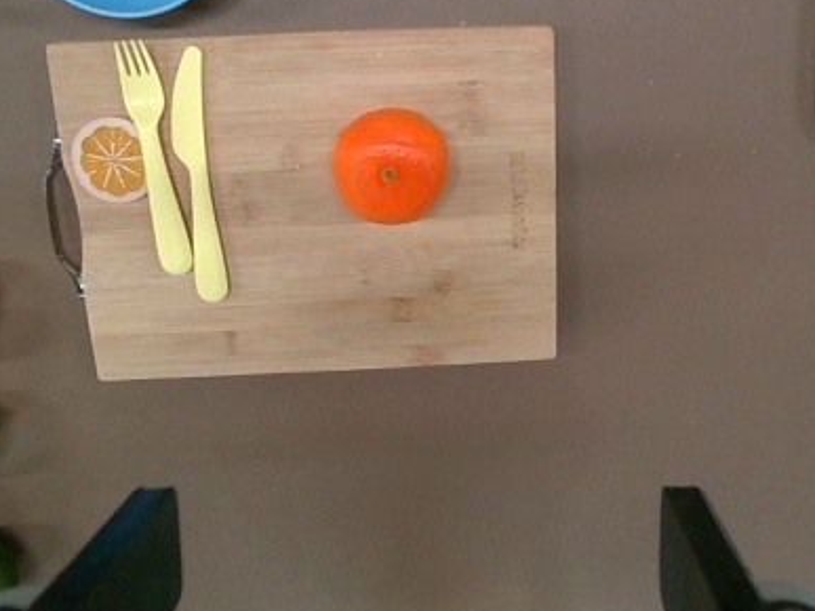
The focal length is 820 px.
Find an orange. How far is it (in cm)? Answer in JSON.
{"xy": [390, 165], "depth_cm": 49.4}
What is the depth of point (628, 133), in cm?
56.9
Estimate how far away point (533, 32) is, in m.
0.54
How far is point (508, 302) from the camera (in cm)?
58.0
